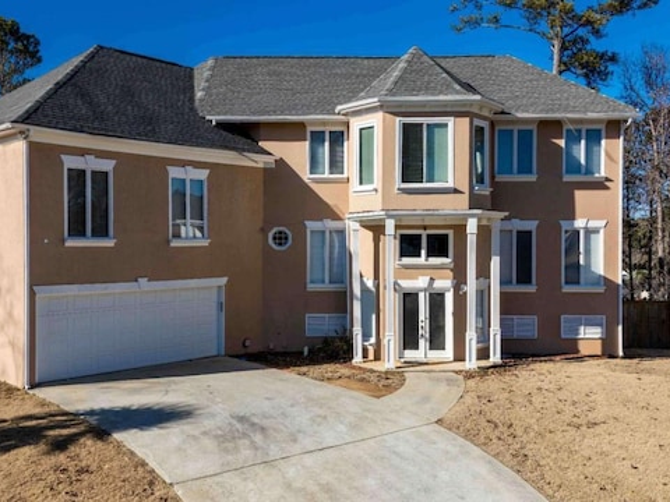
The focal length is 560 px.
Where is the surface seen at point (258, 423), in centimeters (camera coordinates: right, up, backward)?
(-132, -298, -969)

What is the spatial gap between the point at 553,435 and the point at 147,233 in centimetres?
991

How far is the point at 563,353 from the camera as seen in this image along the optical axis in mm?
16417

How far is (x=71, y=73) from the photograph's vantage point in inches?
574

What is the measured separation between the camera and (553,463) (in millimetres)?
8355

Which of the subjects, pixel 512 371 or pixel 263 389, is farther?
pixel 512 371

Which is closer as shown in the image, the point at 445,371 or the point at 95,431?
the point at 95,431

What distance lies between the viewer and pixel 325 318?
16295 millimetres

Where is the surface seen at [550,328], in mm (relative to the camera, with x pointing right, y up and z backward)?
(6265, -2253, -16472)

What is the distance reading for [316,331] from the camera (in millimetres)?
16320

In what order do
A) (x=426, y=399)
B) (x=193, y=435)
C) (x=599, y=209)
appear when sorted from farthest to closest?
(x=599, y=209) → (x=426, y=399) → (x=193, y=435)

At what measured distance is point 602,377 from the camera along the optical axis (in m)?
13.6

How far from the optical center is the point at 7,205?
12.0 meters

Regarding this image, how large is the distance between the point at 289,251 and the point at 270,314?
1.91m

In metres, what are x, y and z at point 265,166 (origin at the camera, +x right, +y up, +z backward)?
(-1.99, 2.43, -16.15)

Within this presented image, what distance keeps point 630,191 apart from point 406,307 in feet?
55.5

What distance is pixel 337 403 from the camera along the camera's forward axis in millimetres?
10987

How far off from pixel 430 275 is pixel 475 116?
4.23m

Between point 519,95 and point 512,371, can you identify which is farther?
point 519,95

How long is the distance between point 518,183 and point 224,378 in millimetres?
10000

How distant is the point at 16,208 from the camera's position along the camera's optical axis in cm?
1175

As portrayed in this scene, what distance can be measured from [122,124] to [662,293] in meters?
22.4

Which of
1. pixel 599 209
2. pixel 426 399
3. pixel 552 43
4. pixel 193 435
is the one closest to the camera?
pixel 193 435
